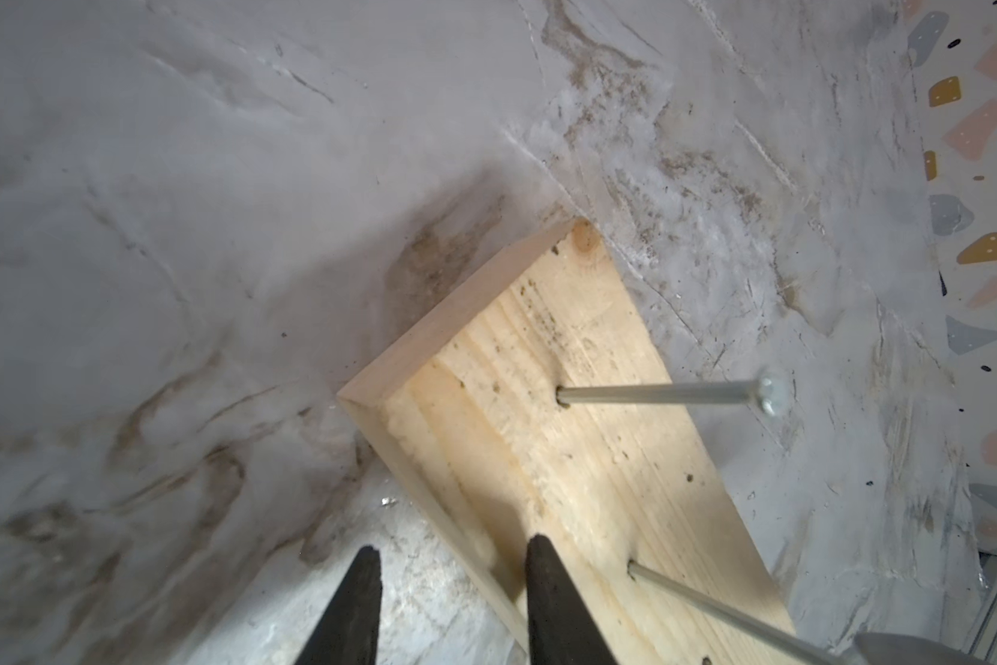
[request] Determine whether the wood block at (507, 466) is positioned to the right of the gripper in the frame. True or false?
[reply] true
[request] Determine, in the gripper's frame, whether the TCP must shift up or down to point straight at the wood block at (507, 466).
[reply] up
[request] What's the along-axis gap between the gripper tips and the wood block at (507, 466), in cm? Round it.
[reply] 1 cm
